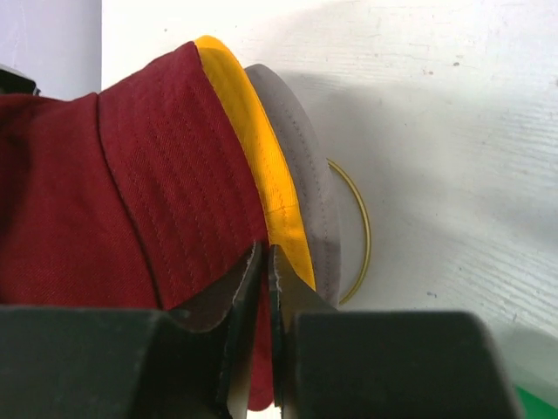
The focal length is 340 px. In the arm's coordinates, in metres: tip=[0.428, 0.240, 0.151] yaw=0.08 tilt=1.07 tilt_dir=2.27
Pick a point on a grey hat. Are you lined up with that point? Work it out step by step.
Grey hat: pixel (307, 161)
Going straight down, the gripper lands at: (406, 228)
Error right in the image ≈ 0.005 m (as if seen from straight overhead; perspective puts the point's pixel left of the landing spot)
Error up in the image ≈ 0.041 m
Image right, in the arm's axes = (cos(yaw), sin(yaw)) = (cos(0.08), sin(0.08)) = (0.997, 0.080)
Image up, in the arm's axes = (-sin(yaw), cos(yaw)) = (-0.080, 0.997)
Move = error right * image right + error up * image up = 0.005 * (0.997, 0.080) + 0.041 * (-0.080, 0.997) = (0.002, 0.041) m
New position = tip + move = (0.428, 0.240) + (0.002, 0.041) = (0.430, 0.281) m
Length of the move = sqrt(0.002^2 + 0.041^2) = 0.041 m
Lined up (within 0.02 m)? 0.041 >= 0.02, so no
